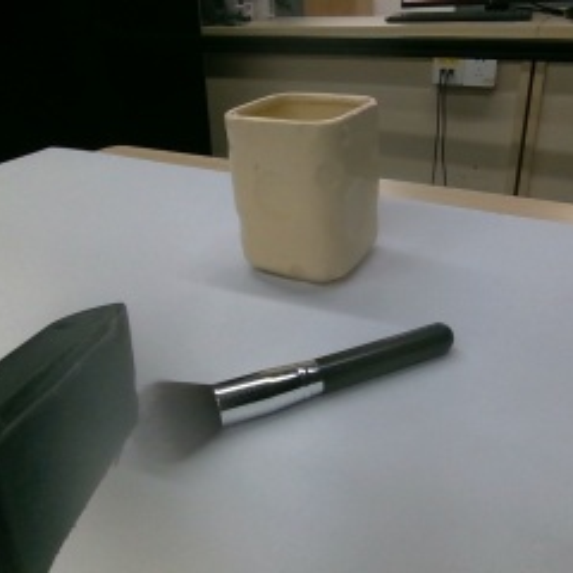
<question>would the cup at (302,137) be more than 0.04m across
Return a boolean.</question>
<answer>True</answer>
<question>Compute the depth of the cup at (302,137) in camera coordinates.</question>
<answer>0.296m</answer>
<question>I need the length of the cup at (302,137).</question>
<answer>0.132m</answer>
